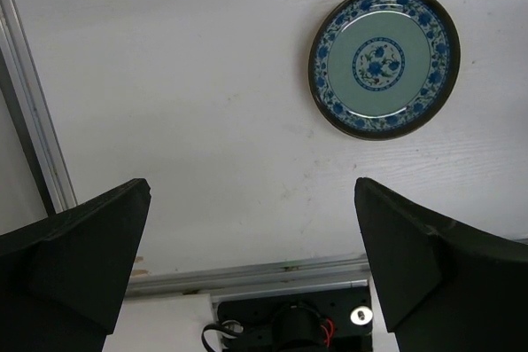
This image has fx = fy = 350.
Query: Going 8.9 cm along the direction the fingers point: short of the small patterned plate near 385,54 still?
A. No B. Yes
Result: B
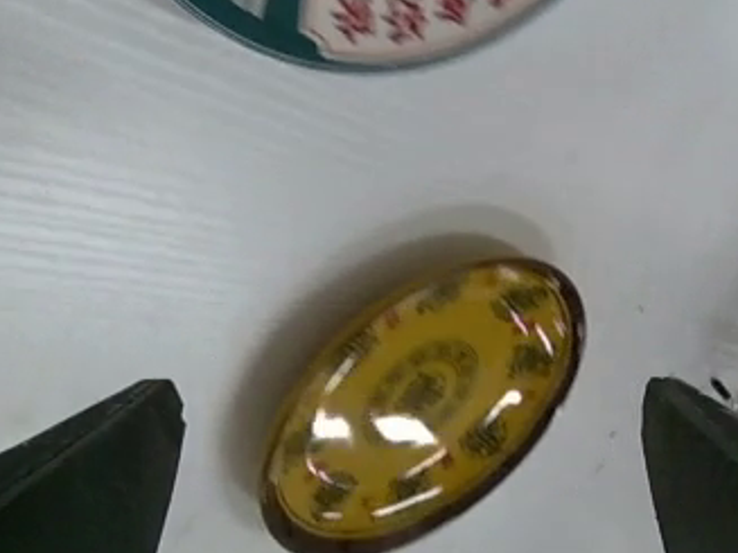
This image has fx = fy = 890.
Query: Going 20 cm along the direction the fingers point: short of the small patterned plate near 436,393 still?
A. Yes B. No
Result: B
